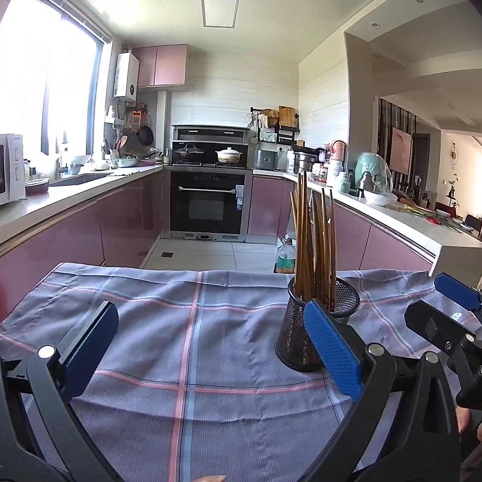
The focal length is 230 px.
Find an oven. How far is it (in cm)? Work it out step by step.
Pixel: (209, 201)
Endpoints: (169, 202), (249, 205)
Span in pixels = √((249 − 169)² + (205 − 202)²) = 80 px
Real span ≈ 83.5 cm
Distance = focal length × real span ÷ span in pixels = 230 × 83.5 ÷ 80 = 240.1 cm
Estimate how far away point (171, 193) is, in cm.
234.8
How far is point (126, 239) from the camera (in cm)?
139.3
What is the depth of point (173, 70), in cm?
212.0
